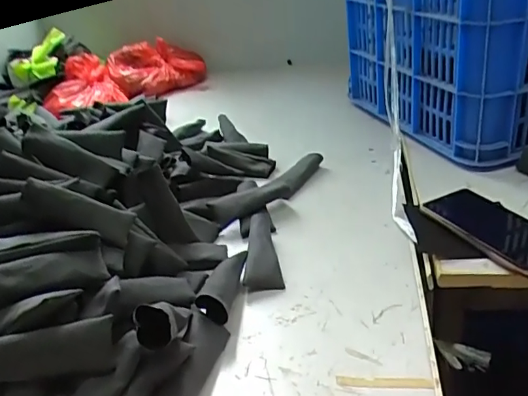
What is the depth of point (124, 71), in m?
1.099
